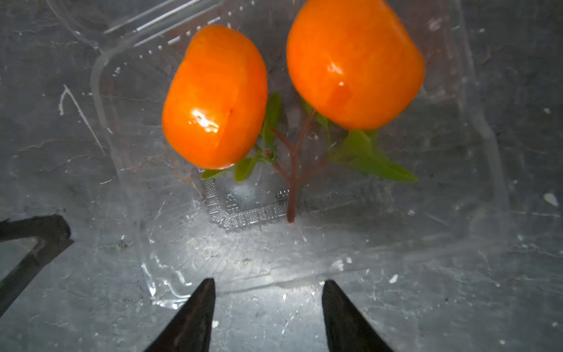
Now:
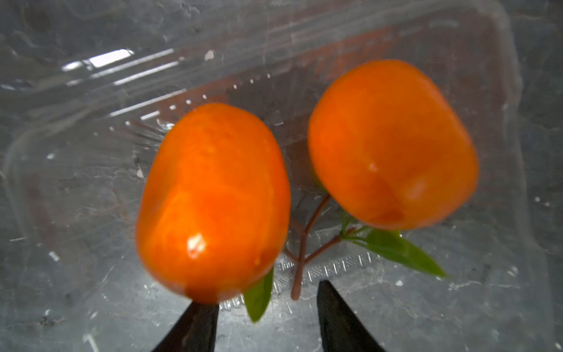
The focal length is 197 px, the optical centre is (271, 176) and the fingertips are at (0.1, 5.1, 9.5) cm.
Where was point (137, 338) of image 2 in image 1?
[182, 258]
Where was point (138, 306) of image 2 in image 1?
[183, 233]
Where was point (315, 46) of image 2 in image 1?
out of view
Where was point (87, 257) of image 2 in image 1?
[147, 194]
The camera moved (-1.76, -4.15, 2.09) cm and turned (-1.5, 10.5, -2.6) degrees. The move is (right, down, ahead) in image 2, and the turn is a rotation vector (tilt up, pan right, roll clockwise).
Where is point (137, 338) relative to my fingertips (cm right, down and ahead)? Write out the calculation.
Match in image 1: (182, 258)
Lens distortion: small
With the camera's turn undone = (182, 258) rotated by (1.5, -10.5, 2.6) degrees = (131, 255)
Disparity in y = 255 - 338 = -83 px
Pixels from centre = 255 - 176 = 79 px
Depth = (focal length · move down - pixels from centre · move ahead) / disparity = (197 · (-4.15) - 79 · 2.09) / (-83) = (-817.55 - 165.11) / (-83) = -982.66 / (-83) = 11.8 cm
Right of the camera ≈ -8.0 cm
Down from the camera ≈ 9.1 cm
From the fingertips = (right, down, depth) - fingertips = (-8.0, 9.1, 11.8) - (0.1, 5.1, 9.5) = (-8.1, 4.0, 2.3) cm
Between the fingers? no
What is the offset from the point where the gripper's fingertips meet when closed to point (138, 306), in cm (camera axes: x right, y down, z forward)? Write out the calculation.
Match in image 1: (183, 233)
Lens distortion: small
With the camera's turn undone = (183, 233) rotated by (1.5, -10.5, 2.6) degrees = (133, 228)
Disparity in y = 228 - 306 = -78 px
Pixels from centre = 228 - 176 = 52 px
Depth = (focal length · move down - pixels from centre · move ahead) / disparity = (197 · (-4.15) - 52 · 2.09) / (-78) = (-817.55 - 108.68) / (-78) = -926.23 / (-78) = 11.9 cm
Right of the camera ≈ -8.0 cm
Down from the camera ≈ 7.3 cm
From the fingertips = (right, down, depth) - fingertips = (-8.0, 7.3, 11.9) - (0.1, 5.1, 9.5) = (-8.1, 2.2, 2.4) cm
Between the fingers? no
